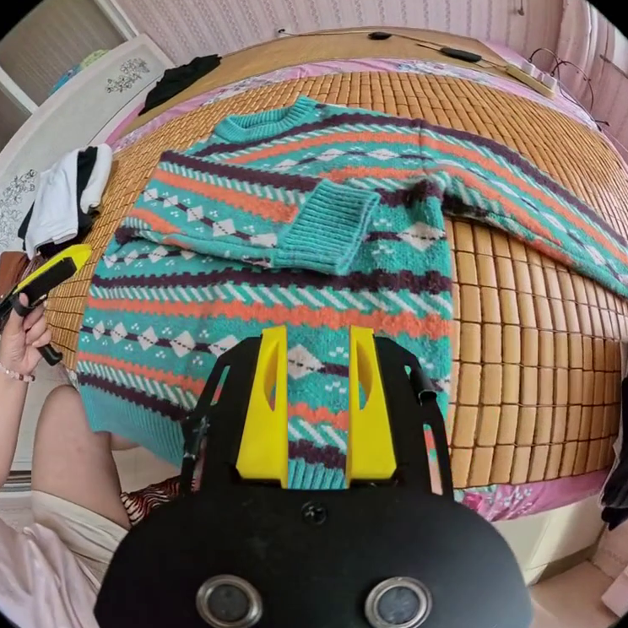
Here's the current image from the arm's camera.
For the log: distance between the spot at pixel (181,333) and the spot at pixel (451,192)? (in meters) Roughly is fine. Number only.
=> 0.39
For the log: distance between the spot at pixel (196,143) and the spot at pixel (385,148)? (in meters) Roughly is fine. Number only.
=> 0.47
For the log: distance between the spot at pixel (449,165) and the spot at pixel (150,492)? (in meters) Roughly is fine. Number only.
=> 0.78
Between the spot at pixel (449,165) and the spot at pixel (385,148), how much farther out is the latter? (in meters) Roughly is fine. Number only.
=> 0.05
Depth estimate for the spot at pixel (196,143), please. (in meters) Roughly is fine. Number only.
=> 0.47
